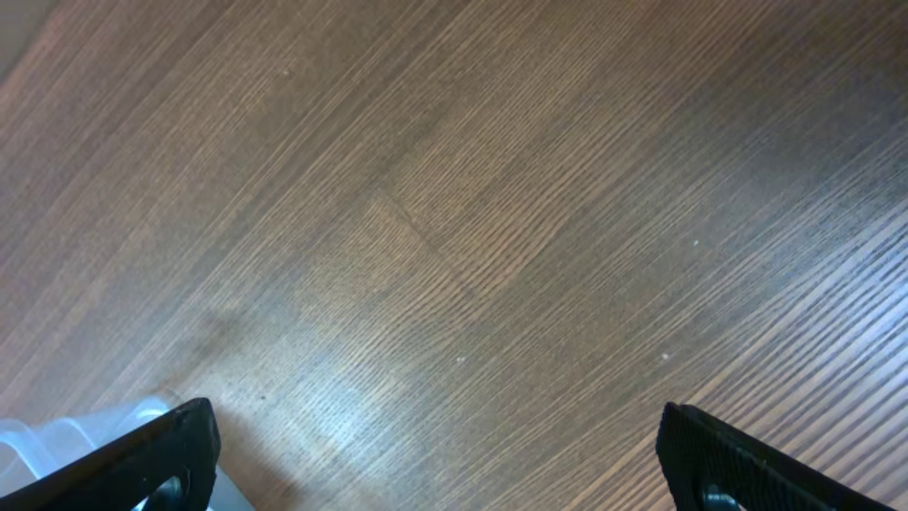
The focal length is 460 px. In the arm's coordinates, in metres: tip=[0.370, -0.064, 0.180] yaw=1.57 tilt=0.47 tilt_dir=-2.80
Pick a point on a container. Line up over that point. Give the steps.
Container: at (58, 440)
Going straight down, the gripper lands at: (504, 314)
Error right in the image ≈ -0.237 m
Error up in the image ≈ -0.066 m
Image right, in the arm's axes = (cos(yaw), sin(yaw)) = (cos(1.57), sin(1.57)) = (0.001, 1.000)
Image up, in the arm's axes = (-sin(yaw), cos(yaw)) = (-1.000, 0.001)
Move = error right × image right + error up × image up = -0.237 × (0.001, 1.000) + (-0.066) × (-1.000, 0.001) = (0.066, -0.237) m
Goal = tip + move = (0.370, -0.064) + (0.066, -0.237) = (0.436, -0.301) m
Length of the move = √(0.066² + (-0.237)²) = 0.246 m
Lined up already (within 0.02 m)? 0.246 ≥ 0.02, so no
